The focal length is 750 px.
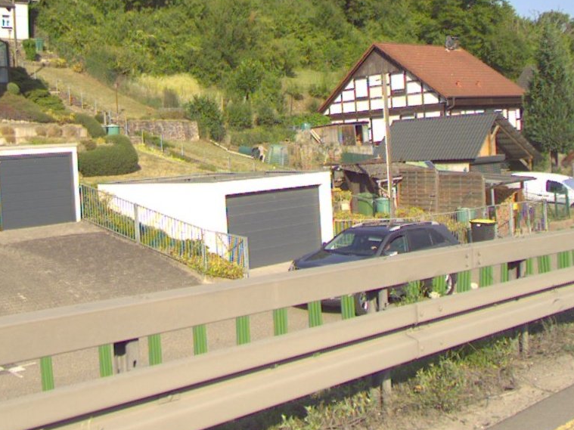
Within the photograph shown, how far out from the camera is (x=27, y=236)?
2018cm

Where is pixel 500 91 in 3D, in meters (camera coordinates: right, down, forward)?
(13.56, -7.83, 51.83)

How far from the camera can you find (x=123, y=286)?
1777 centimetres

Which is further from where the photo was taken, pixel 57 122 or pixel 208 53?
pixel 208 53

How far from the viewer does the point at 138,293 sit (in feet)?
57.6

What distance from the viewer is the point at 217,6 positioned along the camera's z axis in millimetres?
63986

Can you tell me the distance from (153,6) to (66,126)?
109ft

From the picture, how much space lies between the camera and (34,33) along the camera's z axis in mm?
56531

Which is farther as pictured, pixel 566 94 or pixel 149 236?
pixel 566 94

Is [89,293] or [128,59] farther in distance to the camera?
[128,59]

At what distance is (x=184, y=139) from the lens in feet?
137

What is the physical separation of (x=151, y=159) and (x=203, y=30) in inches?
1409

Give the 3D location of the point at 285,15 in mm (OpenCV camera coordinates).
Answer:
(-233, -19965, 78216)

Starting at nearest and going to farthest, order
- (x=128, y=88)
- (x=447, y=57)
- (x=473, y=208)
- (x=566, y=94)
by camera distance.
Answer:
1. (x=473, y=208)
2. (x=566, y=94)
3. (x=128, y=88)
4. (x=447, y=57)

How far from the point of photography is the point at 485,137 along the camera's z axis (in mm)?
39618

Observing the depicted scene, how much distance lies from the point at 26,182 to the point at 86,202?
301 cm

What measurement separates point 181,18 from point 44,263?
4613 centimetres

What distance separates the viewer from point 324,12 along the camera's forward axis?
3109 inches

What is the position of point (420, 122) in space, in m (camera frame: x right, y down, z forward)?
(7.32, -5.04, 44.14)

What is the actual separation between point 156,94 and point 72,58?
30.5ft

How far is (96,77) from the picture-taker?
166 ft

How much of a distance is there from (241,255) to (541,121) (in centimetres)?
2750

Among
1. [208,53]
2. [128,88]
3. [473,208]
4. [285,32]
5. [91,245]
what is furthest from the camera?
[285,32]
